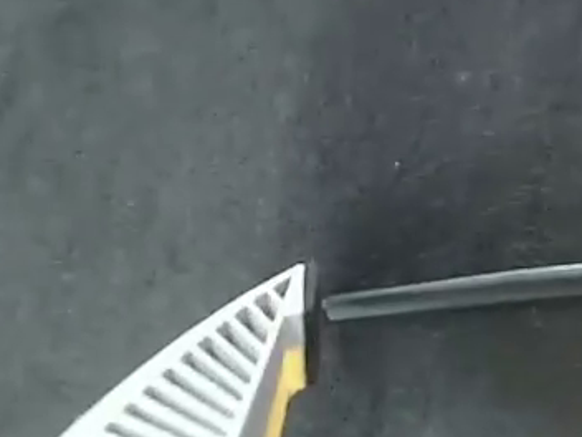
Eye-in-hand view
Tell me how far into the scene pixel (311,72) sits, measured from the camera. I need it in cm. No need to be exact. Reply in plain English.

Pixel (311,72) sits about 12 cm away.

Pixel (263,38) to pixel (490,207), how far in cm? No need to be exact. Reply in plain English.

About 5 cm, straight-line.

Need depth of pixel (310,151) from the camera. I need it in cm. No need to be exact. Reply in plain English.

Roughly 13 cm.

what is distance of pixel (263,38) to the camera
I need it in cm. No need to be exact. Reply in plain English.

That's 12 cm.

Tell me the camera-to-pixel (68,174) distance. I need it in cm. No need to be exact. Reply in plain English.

That's 14 cm.

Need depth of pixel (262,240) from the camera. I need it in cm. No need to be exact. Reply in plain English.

Roughly 13 cm from the viewpoint.

